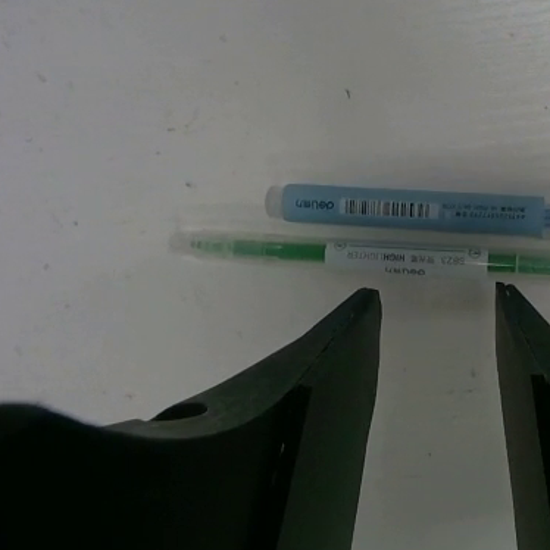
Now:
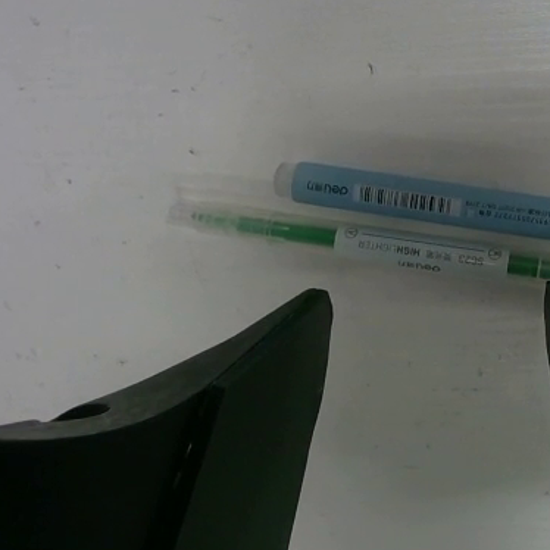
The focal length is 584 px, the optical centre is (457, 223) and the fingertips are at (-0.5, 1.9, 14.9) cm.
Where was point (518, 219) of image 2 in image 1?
[492, 217]
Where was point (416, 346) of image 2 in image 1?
[410, 351]
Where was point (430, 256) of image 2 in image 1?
[414, 260]
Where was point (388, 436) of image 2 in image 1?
[392, 446]
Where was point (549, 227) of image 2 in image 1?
[521, 222]
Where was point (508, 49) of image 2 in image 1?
[469, 64]
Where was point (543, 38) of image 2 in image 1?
[500, 52]
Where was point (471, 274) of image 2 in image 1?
[454, 275]
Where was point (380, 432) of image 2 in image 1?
[383, 443]
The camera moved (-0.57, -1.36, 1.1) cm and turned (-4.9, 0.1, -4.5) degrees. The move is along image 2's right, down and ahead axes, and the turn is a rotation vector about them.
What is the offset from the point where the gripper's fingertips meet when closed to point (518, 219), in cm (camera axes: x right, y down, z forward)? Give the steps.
In image 1: (492, 217)
Lens distortion: small
Without the rotation = (492, 217) rotated by (4.9, -0.1, 4.5) degrees = (493, 170)
Disparity in y = 170 - 219 = -49 px
Pixels from centre = 170 - 223 = -53 px
Depth = (focal length * move down - pixels from centre * move ahead) / disparity = (584 * (-1.36) - (-53) * 1.1) / (-49) = (-794.24 - (-58.3)) / (-49) = -735.94 / (-49) = 15.0 cm
Right of the camera = (x - centre x) * depth / focal length = (518 - 457) * 15.0 / 584 = 1.6 cm
Down from the camera = (y - centre y) * depth / focal length = (219 - 223) * 15.0 / 584 = -0.1 cm
Offset = (right, down, depth) - fingertips = (1.6, -0.1, 15.0) - (-0.5, 1.9, 14.9) = (2.1, -2.0, 0.1) cm
Between the fingers? no
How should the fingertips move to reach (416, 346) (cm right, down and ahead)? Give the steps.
In image 1: (410, 351)
Lens distortion: small
Without the rotation = (410, 351) rotated by (4.9, -0.1, 4.5) degrees = (402, 296)
Disparity in y = 296 - 346 = -50 px
Pixels from centre = 296 - 223 = 73 px
Depth = (focal length * move down - pixels from centre * move ahead) / disparity = (584 * (-1.36) - 73 * 1.1) / (-50) = (-794.24 - 80.3) / (-50) = -874.54 / (-50) = 17.5 cm
Right of the camera = (x - centre x) * depth / focal length = (416 - 457) * 17.5 / 584 = -1.2 cm
Down from the camera = (y - centre y) * depth / focal length = (346 - 223) * 17.5 / 584 = 3.7 cm
Offset = (right, down, depth) - fingertips = (-1.2, 3.7, 17.5) - (-0.5, 1.9, 14.9) = (-0.7, 1.8, 2.6) cm
Between the fingers? no
